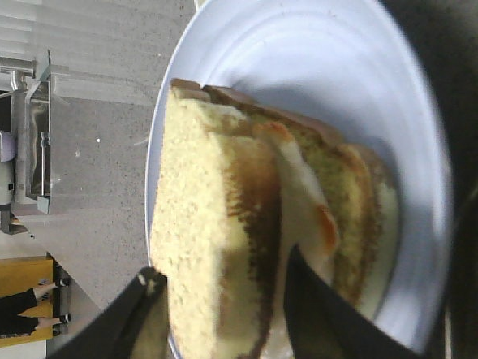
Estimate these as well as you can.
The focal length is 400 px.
TCP delta to the bread @ column 215, row 243: Left: 0.3 cm, up: 1.0 cm, forward: 1.2 cm.
